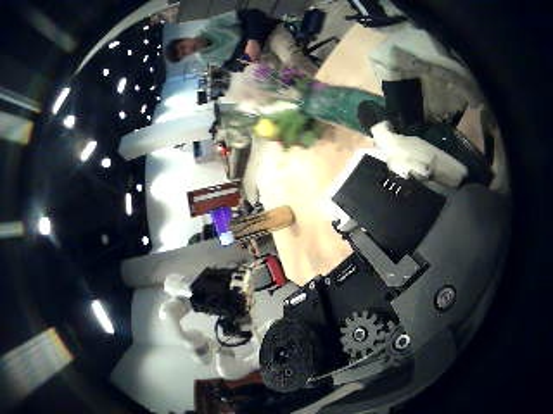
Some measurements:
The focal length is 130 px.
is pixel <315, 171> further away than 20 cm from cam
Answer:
yes
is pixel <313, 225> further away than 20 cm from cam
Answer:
yes
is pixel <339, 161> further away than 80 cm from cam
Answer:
no
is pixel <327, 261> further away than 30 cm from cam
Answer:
yes
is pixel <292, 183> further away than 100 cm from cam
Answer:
no
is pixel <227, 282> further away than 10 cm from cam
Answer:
yes
